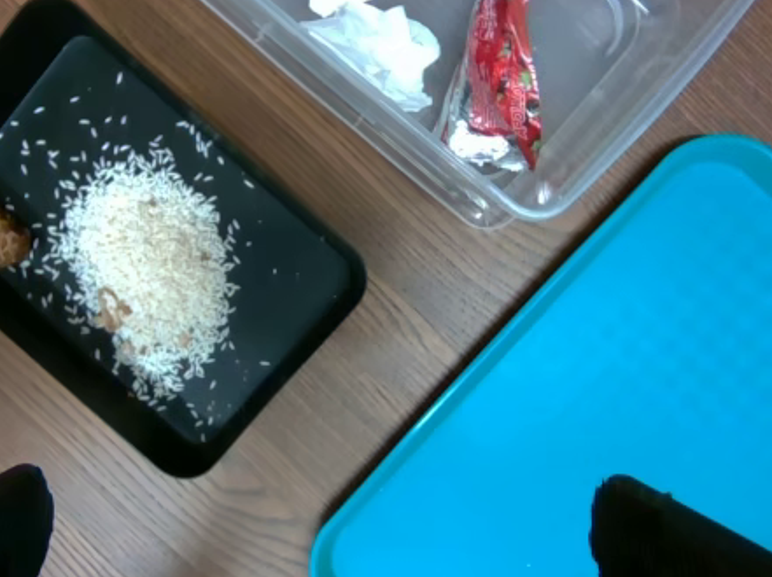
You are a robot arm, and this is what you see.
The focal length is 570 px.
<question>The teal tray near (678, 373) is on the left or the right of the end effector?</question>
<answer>right</answer>
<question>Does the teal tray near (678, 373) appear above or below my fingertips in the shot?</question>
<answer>above</answer>
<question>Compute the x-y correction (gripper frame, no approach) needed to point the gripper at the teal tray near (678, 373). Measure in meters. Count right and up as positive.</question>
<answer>0.236, -0.139</answer>
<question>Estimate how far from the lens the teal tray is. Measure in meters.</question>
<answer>0.376</answer>
